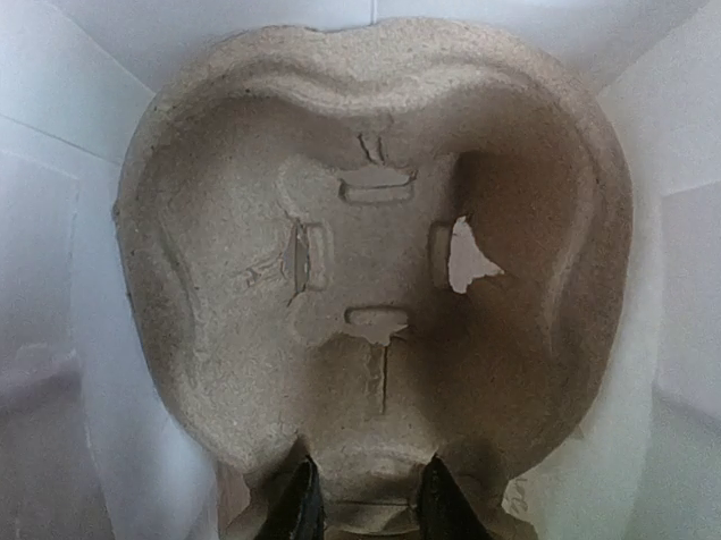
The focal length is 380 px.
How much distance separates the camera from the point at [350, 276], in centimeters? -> Looks like 10.1 cm.
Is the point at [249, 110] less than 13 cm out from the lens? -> Yes.
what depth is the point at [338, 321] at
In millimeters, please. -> Somewhere near 104 mm.
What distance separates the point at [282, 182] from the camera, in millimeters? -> It's about 86 mm away.
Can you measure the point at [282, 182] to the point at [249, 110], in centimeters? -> About 2.3 cm, straight-line.
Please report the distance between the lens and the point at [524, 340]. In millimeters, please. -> It's 80 mm away.
